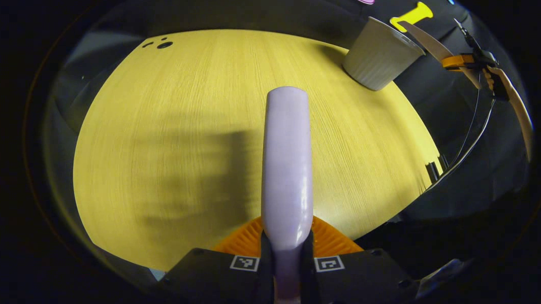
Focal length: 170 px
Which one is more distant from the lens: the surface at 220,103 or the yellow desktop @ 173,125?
the surface at 220,103

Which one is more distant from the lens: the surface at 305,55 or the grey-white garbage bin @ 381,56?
the surface at 305,55

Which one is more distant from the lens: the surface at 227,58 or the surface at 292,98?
the surface at 227,58

